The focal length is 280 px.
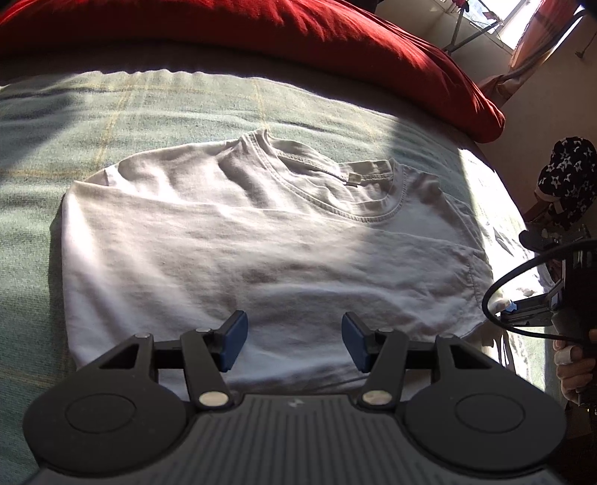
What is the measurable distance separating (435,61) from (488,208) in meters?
0.419

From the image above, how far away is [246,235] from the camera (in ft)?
0.632

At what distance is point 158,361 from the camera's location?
85mm

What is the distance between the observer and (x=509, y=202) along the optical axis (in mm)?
574

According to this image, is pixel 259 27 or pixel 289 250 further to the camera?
pixel 259 27

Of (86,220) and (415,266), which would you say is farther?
(415,266)

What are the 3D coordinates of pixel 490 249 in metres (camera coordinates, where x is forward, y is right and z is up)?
(0.338, 0.288, 0.003)

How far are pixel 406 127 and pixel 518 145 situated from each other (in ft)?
4.731

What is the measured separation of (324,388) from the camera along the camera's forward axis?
15.7 centimetres

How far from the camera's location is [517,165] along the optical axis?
1197 mm

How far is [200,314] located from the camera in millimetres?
152

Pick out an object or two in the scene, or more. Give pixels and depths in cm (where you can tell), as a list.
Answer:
- green plaid bedspread (111, 111): 20.8 cm
- dark star-patterned cloth (567, 176)
- white T-shirt (261, 239): 19.6 cm
- red blanket (261, 34): 33.0 cm

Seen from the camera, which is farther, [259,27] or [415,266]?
[259,27]

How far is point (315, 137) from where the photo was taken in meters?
0.297

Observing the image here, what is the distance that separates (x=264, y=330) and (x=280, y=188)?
0.122m

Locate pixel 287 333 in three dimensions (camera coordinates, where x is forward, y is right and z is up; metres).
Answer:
(0.168, -0.005, -0.051)

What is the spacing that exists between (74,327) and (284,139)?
0.783 feet

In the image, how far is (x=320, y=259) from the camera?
0.679 ft
